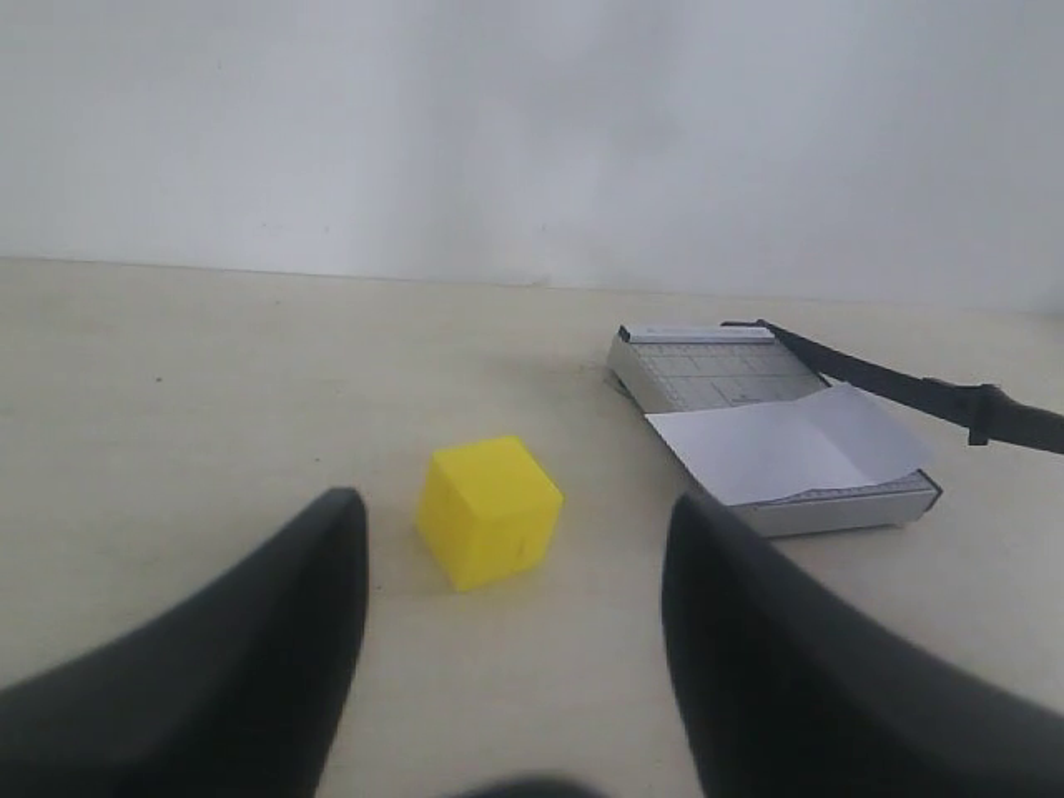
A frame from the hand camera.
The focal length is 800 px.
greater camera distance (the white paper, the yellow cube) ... the white paper
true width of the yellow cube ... 8.8 centimetres
